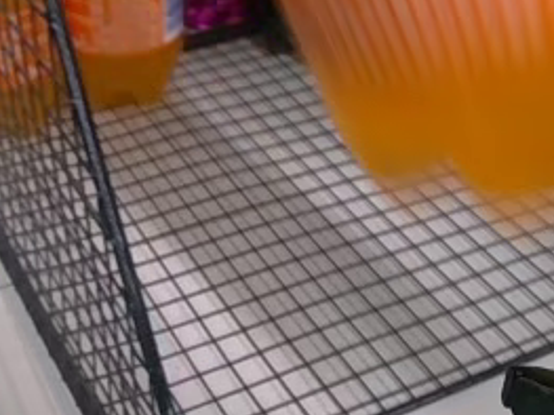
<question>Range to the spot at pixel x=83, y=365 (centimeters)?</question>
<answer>about 28.2 cm</answer>
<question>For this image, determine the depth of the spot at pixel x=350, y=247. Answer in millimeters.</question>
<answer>about 367 mm</answer>
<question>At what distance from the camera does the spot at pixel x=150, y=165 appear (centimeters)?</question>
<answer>about 40.4 cm</answer>
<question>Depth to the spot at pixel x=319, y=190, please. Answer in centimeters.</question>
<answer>about 39.9 cm</answer>
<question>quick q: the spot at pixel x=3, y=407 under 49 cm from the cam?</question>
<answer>yep</answer>
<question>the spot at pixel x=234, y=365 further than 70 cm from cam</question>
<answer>nope</answer>
